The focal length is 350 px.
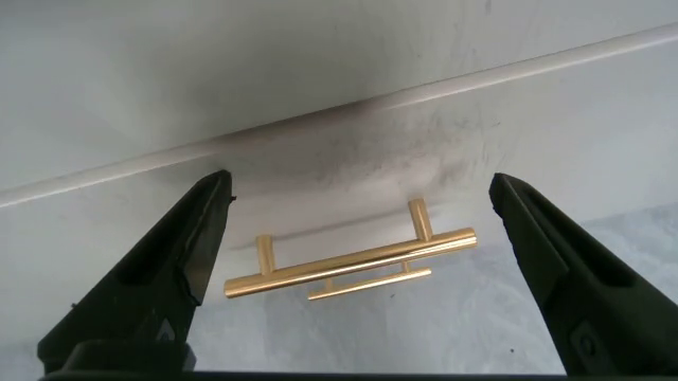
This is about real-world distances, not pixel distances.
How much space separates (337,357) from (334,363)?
0.039 feet

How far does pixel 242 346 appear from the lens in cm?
65.2

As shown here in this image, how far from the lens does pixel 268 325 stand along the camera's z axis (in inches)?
25.81

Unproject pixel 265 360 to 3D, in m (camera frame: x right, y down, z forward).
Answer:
(-0.132, 0.314, 0.635)

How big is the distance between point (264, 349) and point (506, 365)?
1.366 ft

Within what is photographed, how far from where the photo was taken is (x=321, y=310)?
643mm

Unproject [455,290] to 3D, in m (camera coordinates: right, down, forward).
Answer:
(0.206, 0.176, 0.604)

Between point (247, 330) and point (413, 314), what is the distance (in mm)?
315

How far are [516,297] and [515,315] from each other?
0.096 ft

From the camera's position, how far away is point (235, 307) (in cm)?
68.0

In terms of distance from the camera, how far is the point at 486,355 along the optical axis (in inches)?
22.12

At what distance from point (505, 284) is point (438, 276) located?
112mm

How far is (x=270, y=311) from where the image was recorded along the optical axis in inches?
26.04

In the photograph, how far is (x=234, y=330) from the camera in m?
0.666

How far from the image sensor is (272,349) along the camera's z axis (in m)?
0.638

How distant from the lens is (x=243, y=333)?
660 mm

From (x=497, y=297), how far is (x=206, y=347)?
543mm

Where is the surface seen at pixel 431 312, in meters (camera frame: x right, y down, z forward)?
(0.164, 0.214, 0.600)
